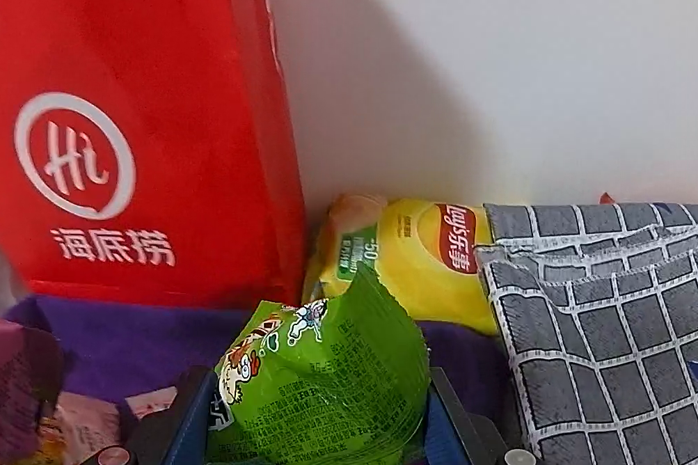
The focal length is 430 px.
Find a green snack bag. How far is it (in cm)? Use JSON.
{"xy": [321, 384], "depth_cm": 8.7}
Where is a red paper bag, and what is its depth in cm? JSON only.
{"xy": [101, 92], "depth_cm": 17.4}
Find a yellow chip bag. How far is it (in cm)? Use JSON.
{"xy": [418, 246], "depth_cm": 29.0}
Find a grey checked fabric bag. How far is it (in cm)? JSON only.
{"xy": [639, 321], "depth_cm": 23.4}
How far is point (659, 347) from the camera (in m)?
0.22
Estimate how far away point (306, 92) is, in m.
0.29
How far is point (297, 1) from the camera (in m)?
0.24
